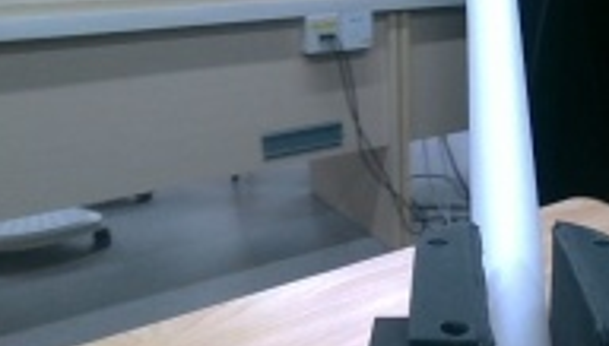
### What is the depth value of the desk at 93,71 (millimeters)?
1459 mm

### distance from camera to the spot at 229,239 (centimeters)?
202.6 cm

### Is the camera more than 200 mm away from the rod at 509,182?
No

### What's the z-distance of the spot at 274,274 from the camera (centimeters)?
180.5 cm

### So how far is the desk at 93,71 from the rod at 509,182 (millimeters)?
1437 mm

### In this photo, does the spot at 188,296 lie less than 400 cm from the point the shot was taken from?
Yes

